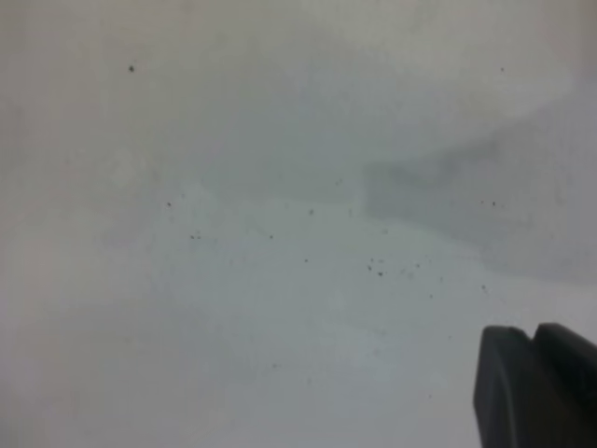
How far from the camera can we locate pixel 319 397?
9.67 inches

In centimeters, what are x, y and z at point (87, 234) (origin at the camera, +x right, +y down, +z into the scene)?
(-8.8, 0.3, 24.4)

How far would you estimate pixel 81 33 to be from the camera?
0.21 metres

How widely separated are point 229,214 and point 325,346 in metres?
0.07

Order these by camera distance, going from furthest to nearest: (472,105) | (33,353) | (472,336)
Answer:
(33,353), (472,336), (472,105)

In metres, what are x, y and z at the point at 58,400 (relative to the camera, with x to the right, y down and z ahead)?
(-0.115, 0.085, 0.281)

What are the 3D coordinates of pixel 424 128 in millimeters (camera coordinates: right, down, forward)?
(46, -35, 197)

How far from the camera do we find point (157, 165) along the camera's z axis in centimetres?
22.5

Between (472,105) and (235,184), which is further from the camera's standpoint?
(235,184)

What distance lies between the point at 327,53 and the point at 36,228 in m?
0.15

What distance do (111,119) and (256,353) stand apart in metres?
0.11

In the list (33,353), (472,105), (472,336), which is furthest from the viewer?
(33,353)

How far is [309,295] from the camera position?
0.23 metres

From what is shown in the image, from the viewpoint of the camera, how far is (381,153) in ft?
0.67

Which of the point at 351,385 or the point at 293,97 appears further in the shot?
the point at 351,385

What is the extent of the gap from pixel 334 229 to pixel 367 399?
7.7 cm

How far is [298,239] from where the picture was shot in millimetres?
222

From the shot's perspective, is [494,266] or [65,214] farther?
[65,214]

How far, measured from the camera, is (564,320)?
0.21 metres

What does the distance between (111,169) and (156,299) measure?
0.06 meters

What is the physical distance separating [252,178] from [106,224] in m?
0.07

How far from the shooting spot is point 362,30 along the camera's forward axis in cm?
19.1

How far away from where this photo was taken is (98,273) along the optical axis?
249 millimetres
